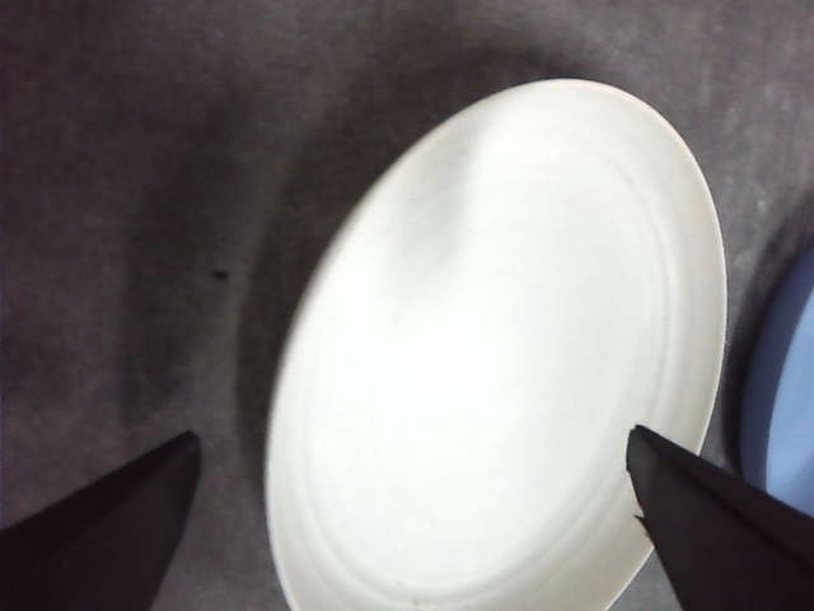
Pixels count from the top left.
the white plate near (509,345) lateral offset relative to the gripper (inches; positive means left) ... -1.3
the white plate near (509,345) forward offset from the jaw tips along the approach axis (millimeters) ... 85
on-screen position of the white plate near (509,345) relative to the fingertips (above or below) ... above
